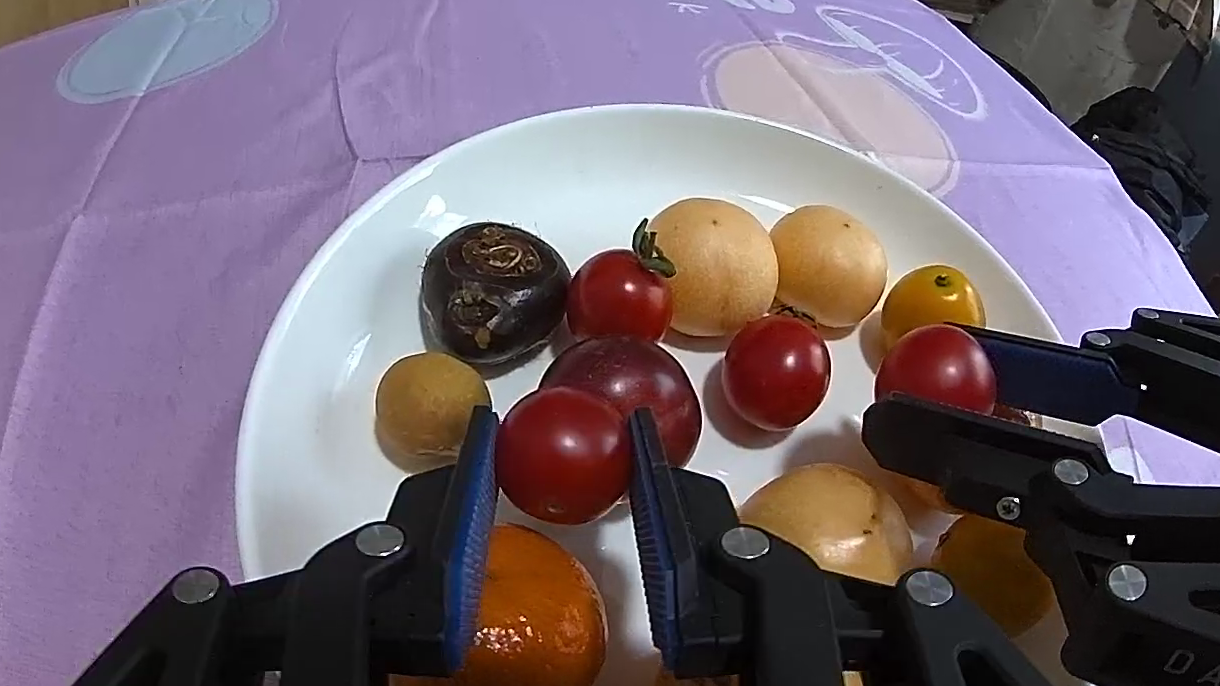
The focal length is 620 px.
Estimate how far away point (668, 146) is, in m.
0.23
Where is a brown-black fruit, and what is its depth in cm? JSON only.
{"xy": [490, 288], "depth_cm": 16.8}
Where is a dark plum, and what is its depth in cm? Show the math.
Position in the image: (642, 377)
Endpoints: (566, 348), (701, 424)
Apparent size = sqrt((701 - 566)^2 + (424 - 348)^2) = 155 px
Actual size: about 3.6 cm
Distance from the camera = focal length * actual size / apparent size = 620 * 3.6 / 155 = 14.4 cm
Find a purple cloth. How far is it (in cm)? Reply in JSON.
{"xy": [60, 288], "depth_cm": 18.7}
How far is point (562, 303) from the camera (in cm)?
17.4
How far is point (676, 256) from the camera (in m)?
0.18
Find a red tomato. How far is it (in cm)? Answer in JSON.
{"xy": [561, 453], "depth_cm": 10.9}
